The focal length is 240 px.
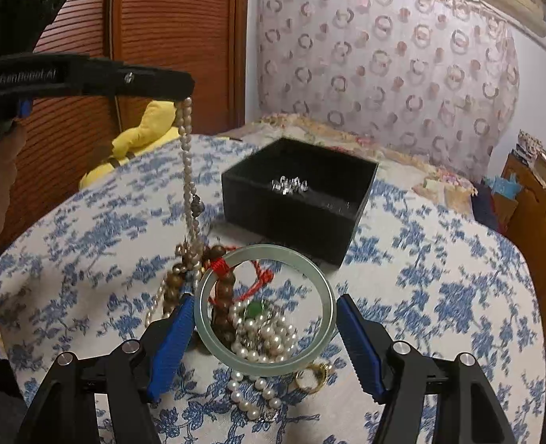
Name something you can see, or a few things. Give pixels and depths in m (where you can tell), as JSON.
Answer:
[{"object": "pale green jade bangle", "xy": [265, 307]}, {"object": "blue-and-white floral bedspread", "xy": [446, 286], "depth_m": 0.199}, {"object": "small gold ring", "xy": [313, 377]}]

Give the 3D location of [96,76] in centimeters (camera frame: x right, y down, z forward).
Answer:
(-8.3, -7.2, 7.8)

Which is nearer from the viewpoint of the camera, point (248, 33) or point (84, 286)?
point (84, 286)

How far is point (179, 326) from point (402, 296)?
189 mm

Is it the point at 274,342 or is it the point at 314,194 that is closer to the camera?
the point at 274,342

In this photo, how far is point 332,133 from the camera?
53.96 inches

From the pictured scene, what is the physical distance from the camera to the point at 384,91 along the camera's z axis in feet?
5.368

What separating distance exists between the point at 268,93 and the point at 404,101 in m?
1.243

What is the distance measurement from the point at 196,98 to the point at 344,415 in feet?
4.174

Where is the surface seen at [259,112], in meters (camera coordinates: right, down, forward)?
(-0.127, -1.103, 2.282)

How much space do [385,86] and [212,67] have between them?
53.97 inches

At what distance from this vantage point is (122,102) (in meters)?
0.713

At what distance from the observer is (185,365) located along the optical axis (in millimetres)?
141

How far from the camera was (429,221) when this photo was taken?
284mm

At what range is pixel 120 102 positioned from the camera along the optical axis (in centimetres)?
70.7

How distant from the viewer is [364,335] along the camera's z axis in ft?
0.265

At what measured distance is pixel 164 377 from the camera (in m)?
0.064

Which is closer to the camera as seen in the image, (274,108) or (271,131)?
(271,131)
